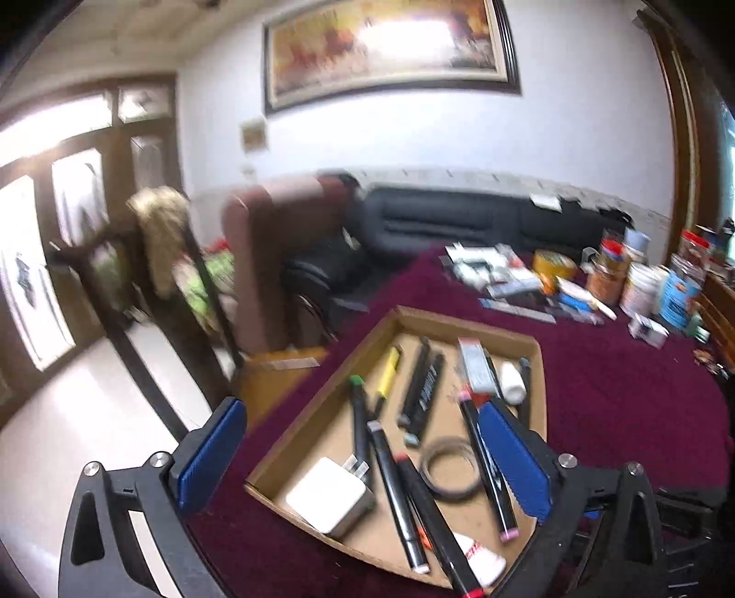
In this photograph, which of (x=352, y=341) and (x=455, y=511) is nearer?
(x=455, y=511)

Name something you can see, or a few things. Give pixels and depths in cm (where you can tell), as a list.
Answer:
- yellow tape roll [554, 267]: 53.5 cm
- white charger block [329, 495]: 17.1 cm
- maroon tablecloth [620, 405]
- yellow highlighter [388, 371]: 32.3 cm
- black sofa [460, 221]: 143.6 cm
- maroon chair [271, 258]: 130.7 cm

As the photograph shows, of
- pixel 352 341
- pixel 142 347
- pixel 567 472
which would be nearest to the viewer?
pixel 567 472

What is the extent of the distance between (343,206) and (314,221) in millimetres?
297

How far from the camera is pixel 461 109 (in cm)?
130.9

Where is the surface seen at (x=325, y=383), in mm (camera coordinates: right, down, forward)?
(-44, 78, 322)

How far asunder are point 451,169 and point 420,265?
50.16 inches

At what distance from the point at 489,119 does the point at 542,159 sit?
39.9 centimetres

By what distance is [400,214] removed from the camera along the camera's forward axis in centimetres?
156.0

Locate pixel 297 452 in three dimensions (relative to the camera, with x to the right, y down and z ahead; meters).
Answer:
(-0.058, 0.119, 0.224)

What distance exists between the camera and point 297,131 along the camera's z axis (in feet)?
5.871

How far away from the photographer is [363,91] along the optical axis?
1.463m

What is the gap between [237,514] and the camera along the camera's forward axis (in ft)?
0.573

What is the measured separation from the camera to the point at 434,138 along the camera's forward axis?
4.852 feet

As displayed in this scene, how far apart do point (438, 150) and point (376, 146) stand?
418 millimetres

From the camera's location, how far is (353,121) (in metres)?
1.613

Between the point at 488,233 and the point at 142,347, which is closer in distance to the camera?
the point at 488,233

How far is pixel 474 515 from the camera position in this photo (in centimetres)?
17.1
